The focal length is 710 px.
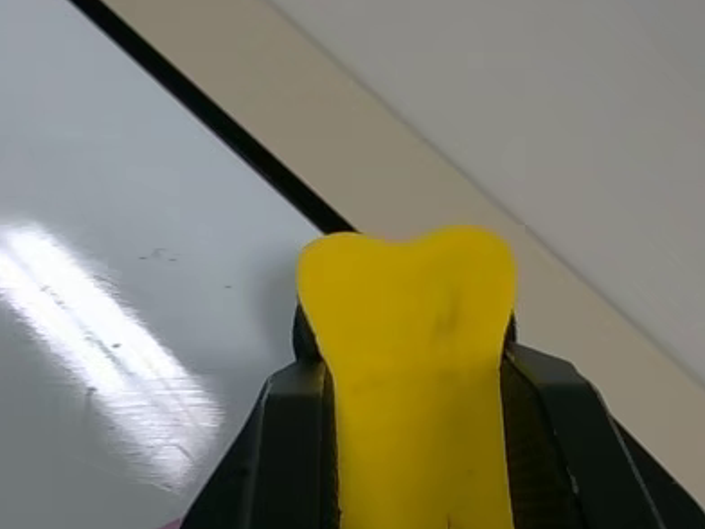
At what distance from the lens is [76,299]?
117mm

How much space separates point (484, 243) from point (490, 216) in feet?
0.11

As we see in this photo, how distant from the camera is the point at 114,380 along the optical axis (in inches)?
4.43

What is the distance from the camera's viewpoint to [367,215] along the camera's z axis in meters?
0.13

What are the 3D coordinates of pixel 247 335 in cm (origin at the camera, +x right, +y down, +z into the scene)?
(-1.8, 1.2, 11.8)

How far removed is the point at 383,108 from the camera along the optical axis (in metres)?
0.14

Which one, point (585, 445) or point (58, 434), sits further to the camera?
point (58, 434)

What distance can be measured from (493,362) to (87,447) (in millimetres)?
64

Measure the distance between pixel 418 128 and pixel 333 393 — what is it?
0.225 ft

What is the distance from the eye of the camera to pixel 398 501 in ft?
0.28

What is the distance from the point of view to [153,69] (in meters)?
0.14

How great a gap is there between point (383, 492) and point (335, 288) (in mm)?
30

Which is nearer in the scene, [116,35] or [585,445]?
[585,445]

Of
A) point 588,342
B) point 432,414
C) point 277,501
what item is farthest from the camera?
point 588,342

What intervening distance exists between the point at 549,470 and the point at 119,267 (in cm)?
7.9

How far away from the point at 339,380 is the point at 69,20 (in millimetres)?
90

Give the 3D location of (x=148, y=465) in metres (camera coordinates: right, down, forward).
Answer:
(-0.032, 0.031, 0.108)

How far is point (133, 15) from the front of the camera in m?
0.14

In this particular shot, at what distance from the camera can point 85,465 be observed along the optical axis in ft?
0.35

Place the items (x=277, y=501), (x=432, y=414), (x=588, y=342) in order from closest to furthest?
(x=277, y=501), (x=432, y=414), (x=588, y=342)

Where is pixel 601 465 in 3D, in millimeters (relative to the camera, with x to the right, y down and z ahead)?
(24, 20, 68)

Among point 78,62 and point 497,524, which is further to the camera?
point 78,62

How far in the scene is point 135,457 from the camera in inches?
4.26
